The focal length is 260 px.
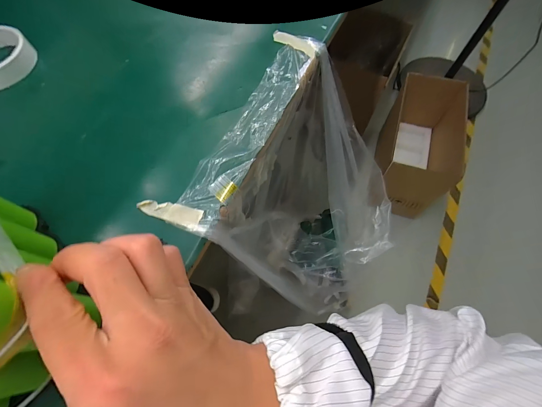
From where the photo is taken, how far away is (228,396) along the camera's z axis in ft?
0.462

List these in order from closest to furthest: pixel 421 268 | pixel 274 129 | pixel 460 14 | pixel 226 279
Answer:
pixel 274 129 → pixel 226 279 → pixel 421 268 → pixel 460 14

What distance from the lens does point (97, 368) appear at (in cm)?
11.1

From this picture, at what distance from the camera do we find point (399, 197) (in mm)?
889

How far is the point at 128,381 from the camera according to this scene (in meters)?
0.111

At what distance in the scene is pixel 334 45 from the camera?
3.298 ft

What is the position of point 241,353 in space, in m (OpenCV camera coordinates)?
(-0.019, 0.095, 0.168)

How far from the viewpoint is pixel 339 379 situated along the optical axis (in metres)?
0.170

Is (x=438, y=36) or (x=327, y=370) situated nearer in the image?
(x=327, y=370)

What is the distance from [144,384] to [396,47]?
1.112 metres

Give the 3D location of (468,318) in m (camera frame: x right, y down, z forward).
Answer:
(0.179, 0.103, 0.237)

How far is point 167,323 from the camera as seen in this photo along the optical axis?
13.2 centimetres

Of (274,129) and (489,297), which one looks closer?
(274,129)

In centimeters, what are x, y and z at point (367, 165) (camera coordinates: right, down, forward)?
(17.7, -7.1, 48.0)

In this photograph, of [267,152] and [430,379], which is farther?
[267,152]

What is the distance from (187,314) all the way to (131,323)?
0.034m

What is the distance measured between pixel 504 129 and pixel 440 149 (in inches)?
20.48

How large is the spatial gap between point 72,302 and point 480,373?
254 millimetres

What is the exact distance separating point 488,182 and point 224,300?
1.359 metres

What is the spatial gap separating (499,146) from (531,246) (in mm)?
455

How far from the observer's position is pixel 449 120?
2.943ft

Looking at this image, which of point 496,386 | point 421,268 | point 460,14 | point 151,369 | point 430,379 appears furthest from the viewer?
point 460,14

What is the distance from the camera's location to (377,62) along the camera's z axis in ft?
3.116
